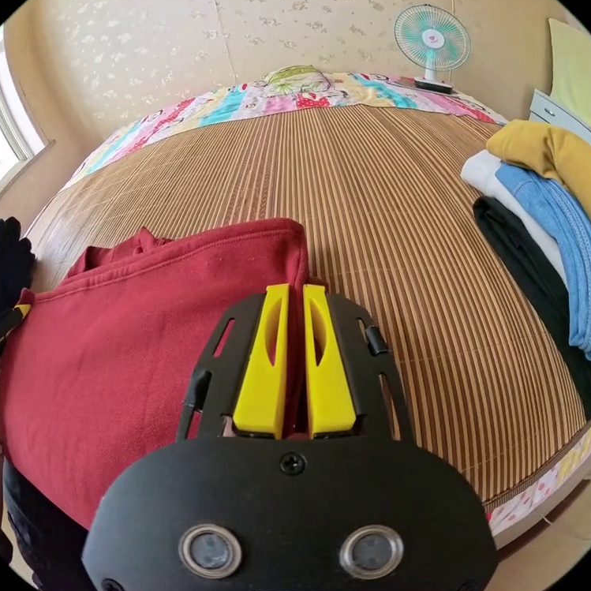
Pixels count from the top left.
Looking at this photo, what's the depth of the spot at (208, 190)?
349 mm

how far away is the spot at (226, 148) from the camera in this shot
441 mm

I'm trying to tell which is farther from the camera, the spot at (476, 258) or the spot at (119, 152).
The spot at (119, 152)

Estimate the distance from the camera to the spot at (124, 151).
651 mm

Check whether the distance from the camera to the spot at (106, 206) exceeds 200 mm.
Yep

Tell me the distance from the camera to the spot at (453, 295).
198 mm

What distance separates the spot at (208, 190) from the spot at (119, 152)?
820 mm

